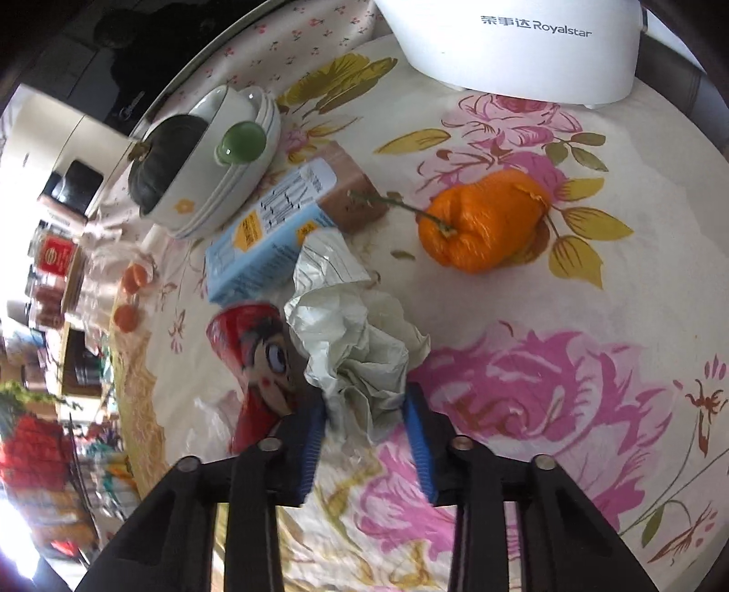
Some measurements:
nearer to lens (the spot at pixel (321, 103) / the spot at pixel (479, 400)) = the spot at pixel (479, 400)
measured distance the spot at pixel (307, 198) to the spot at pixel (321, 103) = 172mm
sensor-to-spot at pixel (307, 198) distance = 134mm
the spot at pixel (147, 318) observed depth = 275mm
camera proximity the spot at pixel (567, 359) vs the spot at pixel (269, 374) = the spot at pixel (567, 359)
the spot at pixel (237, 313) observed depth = 134mm
